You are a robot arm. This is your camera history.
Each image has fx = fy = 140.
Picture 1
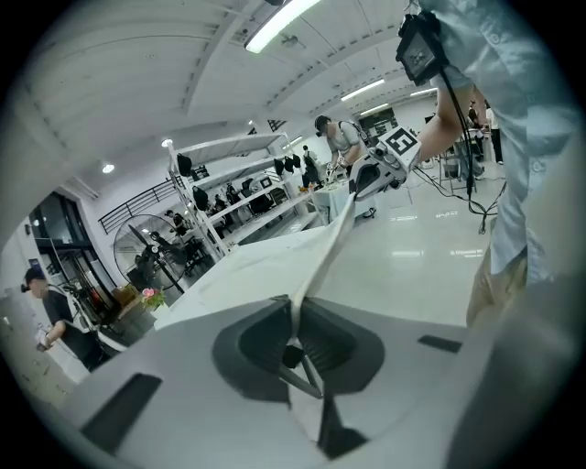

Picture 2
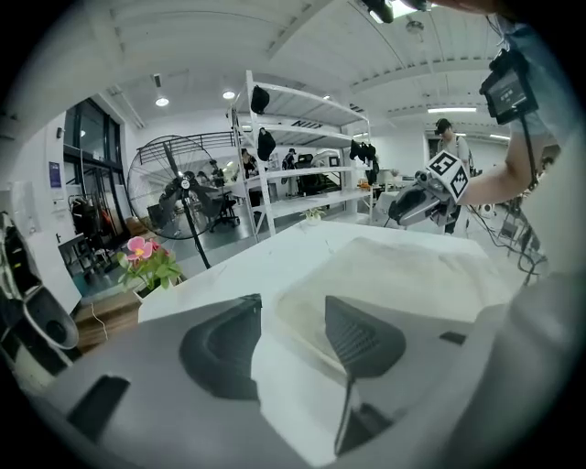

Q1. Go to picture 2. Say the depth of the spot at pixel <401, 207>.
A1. around 0.9 feet

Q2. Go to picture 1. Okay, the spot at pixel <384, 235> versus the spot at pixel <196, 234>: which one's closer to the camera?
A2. the spot at pixel <384, 235>

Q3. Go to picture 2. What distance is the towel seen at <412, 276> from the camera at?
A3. around 0.7 feet

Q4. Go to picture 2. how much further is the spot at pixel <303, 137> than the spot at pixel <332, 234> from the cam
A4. around 3.2 feet

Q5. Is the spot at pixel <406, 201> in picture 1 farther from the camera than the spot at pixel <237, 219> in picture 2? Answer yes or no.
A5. no

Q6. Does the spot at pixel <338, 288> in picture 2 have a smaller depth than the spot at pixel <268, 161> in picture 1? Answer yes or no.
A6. yes

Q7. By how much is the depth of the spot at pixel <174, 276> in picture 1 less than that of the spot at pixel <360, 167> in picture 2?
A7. 2.4 feet

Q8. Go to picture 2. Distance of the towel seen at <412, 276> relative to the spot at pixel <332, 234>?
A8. around 0.9 feet

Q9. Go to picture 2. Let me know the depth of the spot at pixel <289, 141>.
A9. around 5.2 feet

